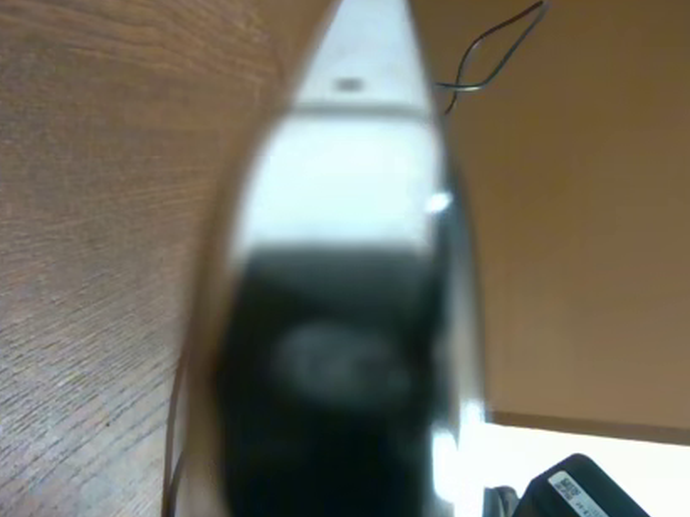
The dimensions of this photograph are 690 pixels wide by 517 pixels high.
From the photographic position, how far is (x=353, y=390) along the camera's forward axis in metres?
0.077

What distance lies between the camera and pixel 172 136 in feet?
0.849

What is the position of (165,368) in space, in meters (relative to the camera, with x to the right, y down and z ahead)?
(-0.081, 0.050, 0.254)

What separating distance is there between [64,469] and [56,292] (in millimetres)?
62

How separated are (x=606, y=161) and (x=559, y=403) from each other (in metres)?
0.445

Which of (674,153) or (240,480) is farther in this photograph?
(674,153)

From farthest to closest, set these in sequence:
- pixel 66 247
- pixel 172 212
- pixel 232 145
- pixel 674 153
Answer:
pixel 674 153 > pixel 232 145 > pixel 172 212 > pixel 66 247

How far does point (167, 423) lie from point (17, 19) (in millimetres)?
173

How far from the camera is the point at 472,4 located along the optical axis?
840mm

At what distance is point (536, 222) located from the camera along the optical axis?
0.900 metres

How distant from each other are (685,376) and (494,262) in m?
0.388

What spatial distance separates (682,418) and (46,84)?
42.52 inches

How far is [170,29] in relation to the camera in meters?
0.257

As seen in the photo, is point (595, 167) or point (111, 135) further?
point (595, 167)

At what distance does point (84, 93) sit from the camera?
20.4 centimetres

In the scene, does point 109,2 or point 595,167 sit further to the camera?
point 595,167

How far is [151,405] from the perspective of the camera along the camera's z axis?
0.245 m

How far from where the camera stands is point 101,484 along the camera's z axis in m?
0.069

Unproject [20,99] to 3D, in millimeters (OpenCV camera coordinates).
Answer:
(-103, -51, 177)

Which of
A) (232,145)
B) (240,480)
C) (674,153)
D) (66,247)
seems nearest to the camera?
(240,480)

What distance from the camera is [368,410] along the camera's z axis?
78 millimetres

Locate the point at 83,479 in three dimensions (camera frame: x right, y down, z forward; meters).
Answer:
(-0.095, 0.080, 0.205)

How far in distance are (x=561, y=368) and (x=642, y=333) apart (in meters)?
0.150
